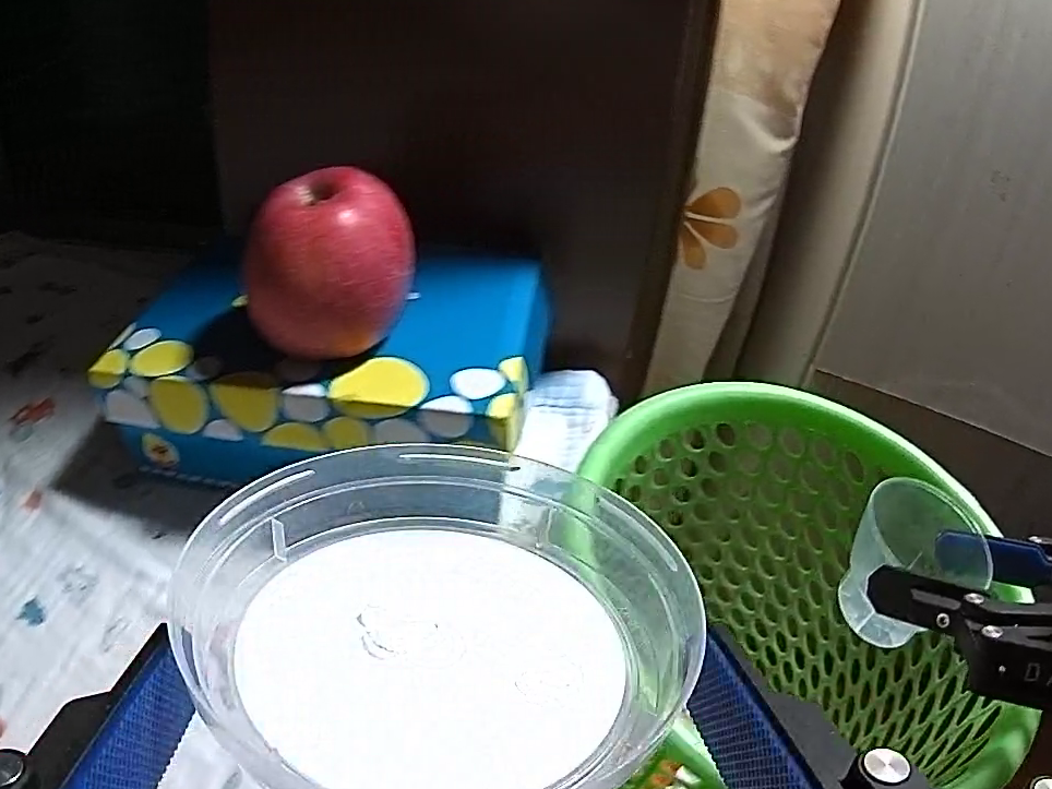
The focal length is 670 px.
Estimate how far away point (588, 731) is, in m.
0.105
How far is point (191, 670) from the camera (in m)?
0.102
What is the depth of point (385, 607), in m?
0.127
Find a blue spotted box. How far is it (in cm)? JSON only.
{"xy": [199, 399], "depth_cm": 31.4}
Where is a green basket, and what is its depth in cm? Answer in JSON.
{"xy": [756, 478], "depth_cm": 39.2}
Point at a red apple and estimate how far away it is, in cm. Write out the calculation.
Location: (332, 237)
Edge pixels: (243, 263), (414, 263)
Span in pixels = 414 − 243 = 171 px
Real span ≈ 7.7 cm
Distance = focal length × real span / span in pixels = 670 × 7.7 / 171 = 30.2 cm
